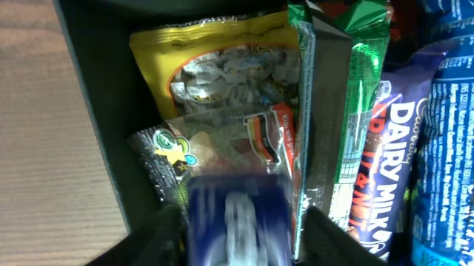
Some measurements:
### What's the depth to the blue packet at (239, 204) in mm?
99 mm.

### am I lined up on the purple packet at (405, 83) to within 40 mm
Nope.

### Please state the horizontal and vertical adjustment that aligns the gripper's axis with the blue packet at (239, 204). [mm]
Right 1 mm and up 2 mm.

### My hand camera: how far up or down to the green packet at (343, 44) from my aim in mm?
Up 64 mm.

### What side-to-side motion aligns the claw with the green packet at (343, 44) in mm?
Right 35 mm.

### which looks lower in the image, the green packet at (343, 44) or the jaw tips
The jaw tips.

